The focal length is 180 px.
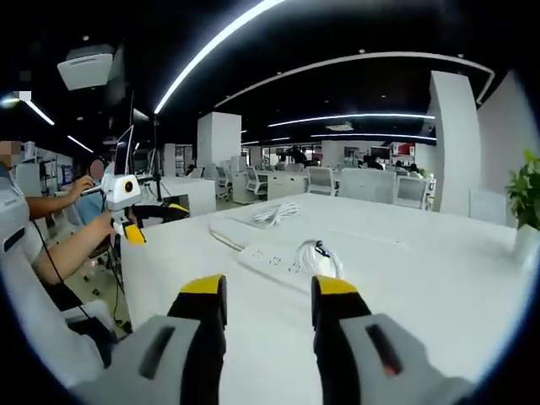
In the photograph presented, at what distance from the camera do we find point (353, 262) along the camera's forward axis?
36.1cm

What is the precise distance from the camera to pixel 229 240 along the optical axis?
1.645ft

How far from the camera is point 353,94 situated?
3.211 metres

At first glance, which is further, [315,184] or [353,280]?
[315,184]

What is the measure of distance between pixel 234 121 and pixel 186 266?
5341 mm

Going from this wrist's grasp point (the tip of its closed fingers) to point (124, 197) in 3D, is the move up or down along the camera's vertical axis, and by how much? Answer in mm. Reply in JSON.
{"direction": "up", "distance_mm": 63}

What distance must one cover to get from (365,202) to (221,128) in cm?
479.0

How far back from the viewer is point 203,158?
4930mm

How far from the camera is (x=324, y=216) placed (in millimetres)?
715

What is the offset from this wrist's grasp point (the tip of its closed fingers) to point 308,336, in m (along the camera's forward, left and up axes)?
(0.060, -0.042, -0.129)

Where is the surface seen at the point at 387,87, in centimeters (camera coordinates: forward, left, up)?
(246.4, -240.2, 231.1)

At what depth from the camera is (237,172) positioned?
414.5 cm

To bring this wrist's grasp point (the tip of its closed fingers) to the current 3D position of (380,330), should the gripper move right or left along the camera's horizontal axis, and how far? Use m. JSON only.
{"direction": "right", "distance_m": 0.031}

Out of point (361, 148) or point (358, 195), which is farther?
point (361, 148)

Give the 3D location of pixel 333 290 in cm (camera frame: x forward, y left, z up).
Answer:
(8.3, -3.5, -4.8)

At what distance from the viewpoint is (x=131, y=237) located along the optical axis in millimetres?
237

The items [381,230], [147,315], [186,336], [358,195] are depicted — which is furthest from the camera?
[358,195]

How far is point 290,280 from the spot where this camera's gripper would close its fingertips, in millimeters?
203

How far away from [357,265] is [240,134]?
533.2 centimetres

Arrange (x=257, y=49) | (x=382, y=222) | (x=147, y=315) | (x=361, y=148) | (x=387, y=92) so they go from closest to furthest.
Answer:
(x=147, y=315), (x=382, y=222), (x=257, y=49), (x=387, y=92), (x=361, y=148)

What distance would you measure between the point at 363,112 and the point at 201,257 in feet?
17.387

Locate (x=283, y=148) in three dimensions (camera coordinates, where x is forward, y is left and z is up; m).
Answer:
(5.075, -0.398, 1.528)

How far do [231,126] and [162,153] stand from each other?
95.12 inches

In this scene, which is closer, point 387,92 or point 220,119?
point 387,92

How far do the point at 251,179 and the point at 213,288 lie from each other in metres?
3.730

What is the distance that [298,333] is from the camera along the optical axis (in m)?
0.194

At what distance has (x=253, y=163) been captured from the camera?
5402 mm
